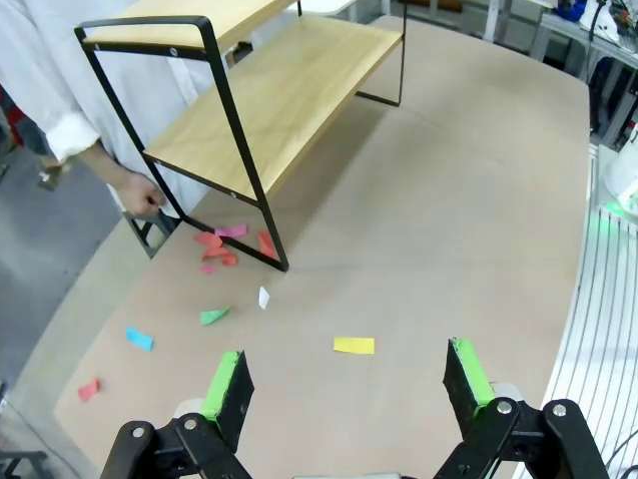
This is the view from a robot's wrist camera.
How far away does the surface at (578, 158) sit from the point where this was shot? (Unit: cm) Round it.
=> 57 centimetres
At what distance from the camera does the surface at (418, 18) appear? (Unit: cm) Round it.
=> 276 centimetres
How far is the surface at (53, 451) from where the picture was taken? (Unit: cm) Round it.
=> 112 centimetres
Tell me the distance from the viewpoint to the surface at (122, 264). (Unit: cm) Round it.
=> 158 centimetres
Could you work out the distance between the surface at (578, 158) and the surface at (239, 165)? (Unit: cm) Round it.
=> 62 centimetres
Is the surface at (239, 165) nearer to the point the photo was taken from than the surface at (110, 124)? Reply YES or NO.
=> YES
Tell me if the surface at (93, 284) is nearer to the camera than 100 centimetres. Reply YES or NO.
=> NO
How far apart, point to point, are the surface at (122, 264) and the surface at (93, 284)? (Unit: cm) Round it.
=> 19 centimetres
